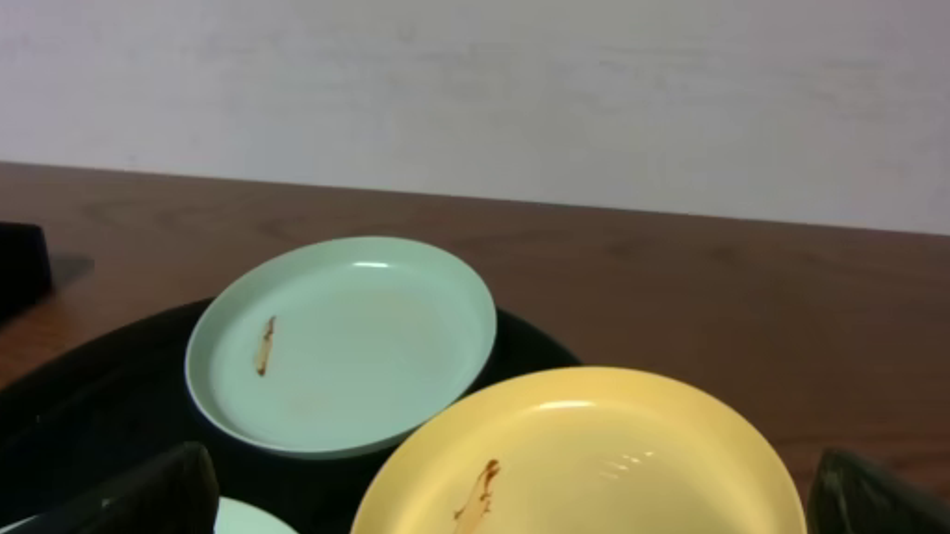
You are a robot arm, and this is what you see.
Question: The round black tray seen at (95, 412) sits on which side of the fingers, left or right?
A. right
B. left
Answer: B.

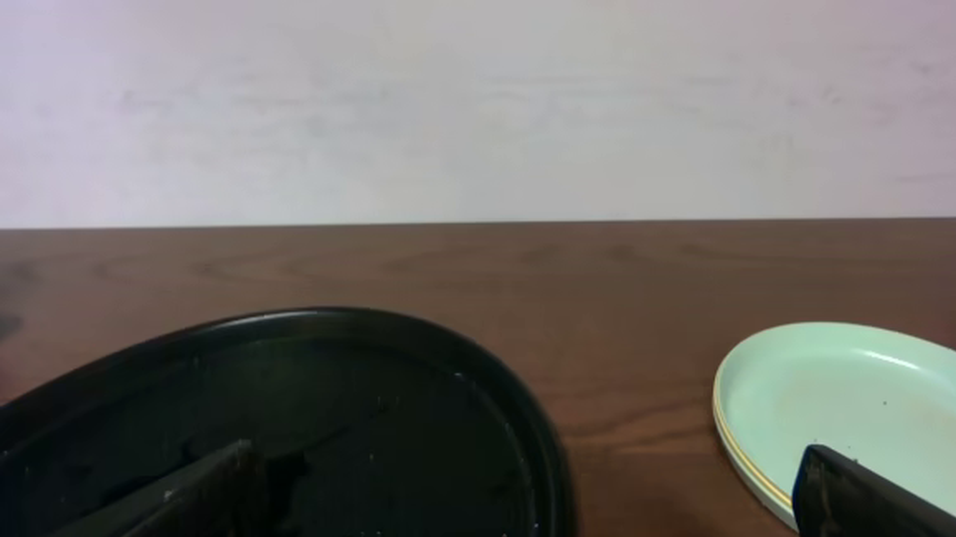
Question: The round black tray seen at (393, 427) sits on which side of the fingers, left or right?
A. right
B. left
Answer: B.

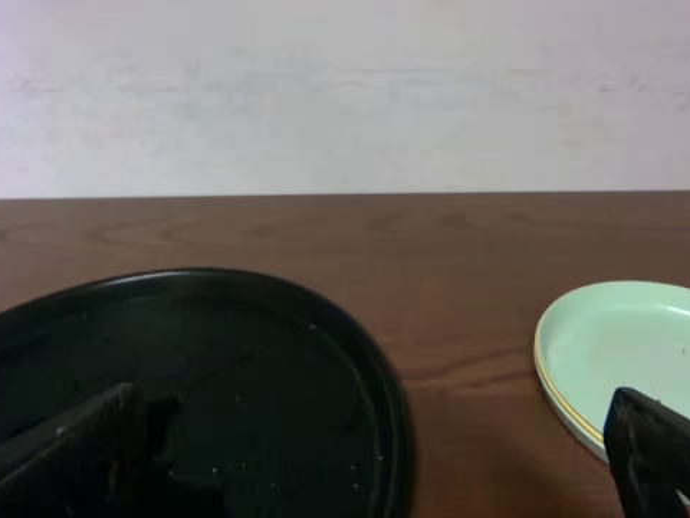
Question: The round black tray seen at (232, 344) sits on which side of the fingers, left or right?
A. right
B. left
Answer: B.

